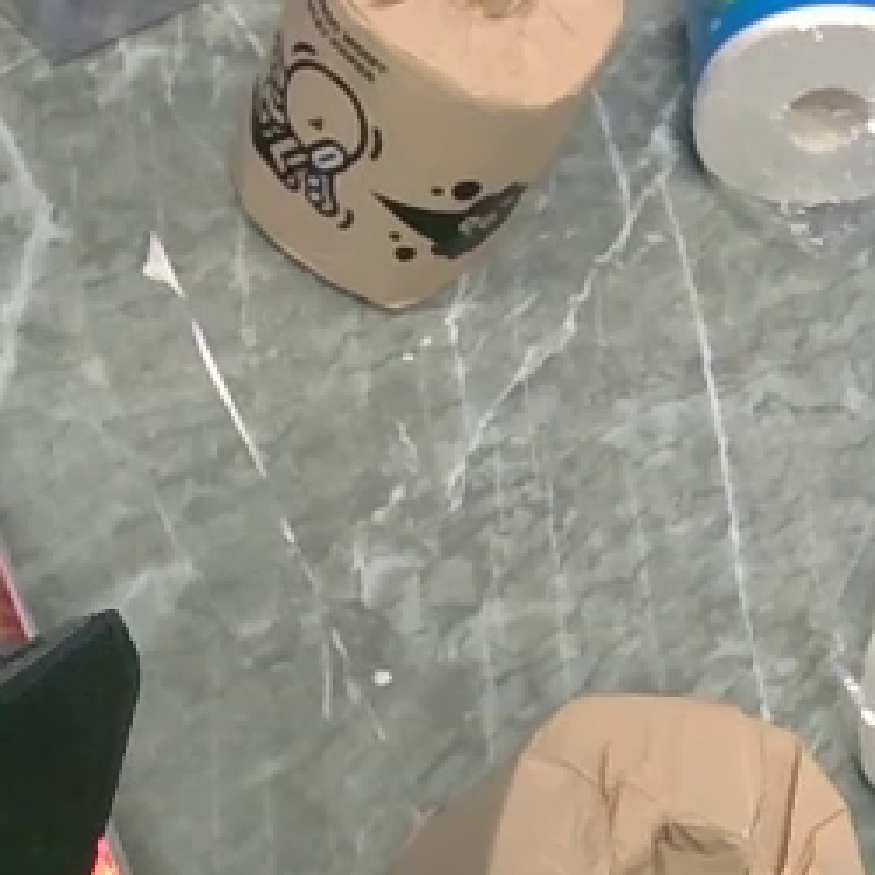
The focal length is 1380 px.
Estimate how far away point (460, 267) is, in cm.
49.5
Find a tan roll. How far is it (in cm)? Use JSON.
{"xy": [453, 15], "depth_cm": 41.5}
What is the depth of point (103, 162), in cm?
47.9
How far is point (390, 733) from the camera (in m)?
0.43
